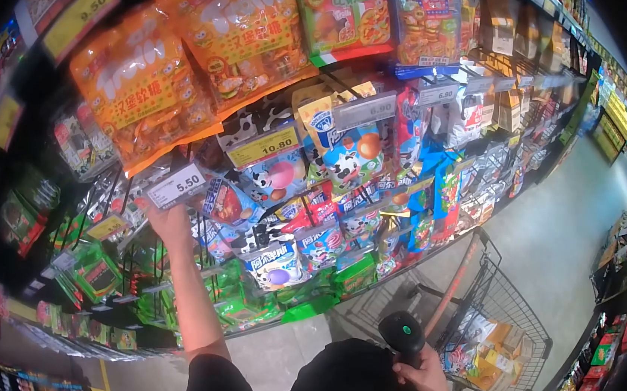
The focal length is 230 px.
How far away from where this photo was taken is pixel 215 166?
1.671 ft

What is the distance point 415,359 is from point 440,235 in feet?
2.872

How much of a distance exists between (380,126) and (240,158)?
13.23 inches

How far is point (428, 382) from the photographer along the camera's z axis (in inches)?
9.64

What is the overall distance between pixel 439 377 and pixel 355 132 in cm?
48.3

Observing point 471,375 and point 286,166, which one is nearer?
point 286,166

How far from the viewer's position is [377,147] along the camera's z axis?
0.467m

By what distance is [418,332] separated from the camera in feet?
0.958

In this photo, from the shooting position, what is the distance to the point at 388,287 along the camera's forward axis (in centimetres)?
132.3

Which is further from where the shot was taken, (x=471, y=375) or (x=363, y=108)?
(x=471, y=375)

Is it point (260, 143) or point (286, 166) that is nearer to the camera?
point (260, 143)

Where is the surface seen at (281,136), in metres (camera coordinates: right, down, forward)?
(-0.041, -0.077, 0.292)

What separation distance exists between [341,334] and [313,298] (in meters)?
0.377

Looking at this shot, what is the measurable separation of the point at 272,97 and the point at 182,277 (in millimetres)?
389

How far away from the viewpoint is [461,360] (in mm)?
606

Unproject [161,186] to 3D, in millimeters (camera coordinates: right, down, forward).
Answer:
(-210, -16, 269)

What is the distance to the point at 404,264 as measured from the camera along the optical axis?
3.960ft

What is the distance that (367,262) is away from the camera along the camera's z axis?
1.068 meters

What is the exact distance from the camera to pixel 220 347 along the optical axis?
34.9 centimetres

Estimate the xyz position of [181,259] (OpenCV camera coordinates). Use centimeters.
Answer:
(-20.9, 9.9, 31.2)

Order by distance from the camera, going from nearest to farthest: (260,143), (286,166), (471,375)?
1. (260,143)
2. (286,166)
3. (471,375)

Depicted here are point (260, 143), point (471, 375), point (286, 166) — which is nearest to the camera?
point (260, 143)

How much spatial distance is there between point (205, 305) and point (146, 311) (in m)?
0.793
